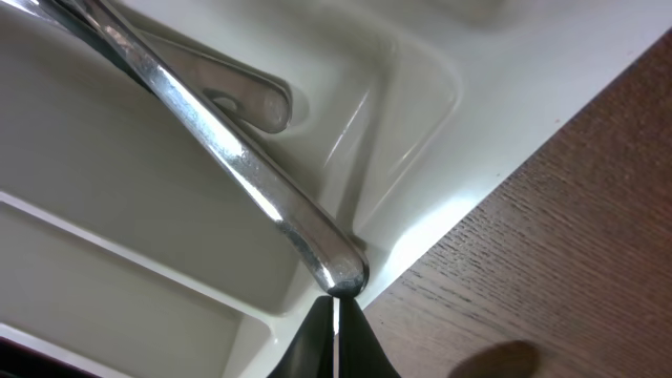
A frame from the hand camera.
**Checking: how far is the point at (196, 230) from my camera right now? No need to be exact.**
0.12 meters.

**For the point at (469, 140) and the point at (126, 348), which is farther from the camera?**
The point at (126, 348).

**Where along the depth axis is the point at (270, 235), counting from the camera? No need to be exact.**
0.13 meters.

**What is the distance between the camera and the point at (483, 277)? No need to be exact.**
0.15 meters.

